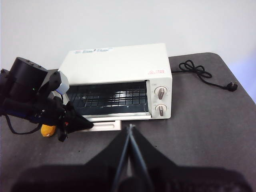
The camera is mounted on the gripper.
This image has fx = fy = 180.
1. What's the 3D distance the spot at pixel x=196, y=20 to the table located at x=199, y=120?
47.2 cm
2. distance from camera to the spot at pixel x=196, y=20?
82.0 cm
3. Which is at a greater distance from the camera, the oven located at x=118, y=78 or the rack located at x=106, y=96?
The rack
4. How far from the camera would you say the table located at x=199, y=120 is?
62.5 cm
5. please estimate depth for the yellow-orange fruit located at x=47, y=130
61.7 cm
